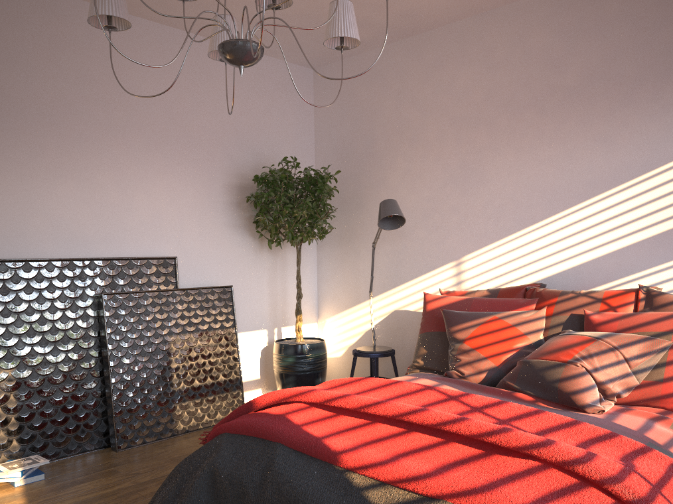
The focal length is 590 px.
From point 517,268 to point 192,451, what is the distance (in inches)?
97.2

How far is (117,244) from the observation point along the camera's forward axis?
4.03 metres

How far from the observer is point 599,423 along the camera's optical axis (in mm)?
2370

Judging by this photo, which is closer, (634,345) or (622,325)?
(634,345)

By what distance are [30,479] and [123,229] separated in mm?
1677

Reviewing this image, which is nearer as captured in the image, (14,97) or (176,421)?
(14,97)

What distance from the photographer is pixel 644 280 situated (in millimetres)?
3467

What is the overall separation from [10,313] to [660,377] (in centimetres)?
350

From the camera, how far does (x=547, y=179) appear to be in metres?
3.88

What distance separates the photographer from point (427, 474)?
189 centimetres

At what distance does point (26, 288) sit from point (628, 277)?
3618 millimetres

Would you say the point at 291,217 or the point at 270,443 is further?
the point at 291,217

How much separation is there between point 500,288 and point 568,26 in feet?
5.62

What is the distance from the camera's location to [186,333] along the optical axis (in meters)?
4.17

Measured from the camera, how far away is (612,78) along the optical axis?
361 centimetres

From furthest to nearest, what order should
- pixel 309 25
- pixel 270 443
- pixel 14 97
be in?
pixel 309 25, pixel 14 97, pixel 270 443

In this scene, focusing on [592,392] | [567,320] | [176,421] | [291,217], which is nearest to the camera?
[592,392]

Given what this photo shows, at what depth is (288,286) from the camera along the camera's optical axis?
16.9 feet

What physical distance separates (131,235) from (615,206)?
3.17 m

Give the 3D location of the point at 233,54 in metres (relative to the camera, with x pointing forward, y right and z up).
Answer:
(2.13, -0.36, 0.70)

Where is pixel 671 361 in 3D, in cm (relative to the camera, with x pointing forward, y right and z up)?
(269, 155, -50)

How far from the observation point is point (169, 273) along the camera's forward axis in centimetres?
421

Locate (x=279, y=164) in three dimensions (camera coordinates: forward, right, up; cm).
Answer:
(469, -45, 69)
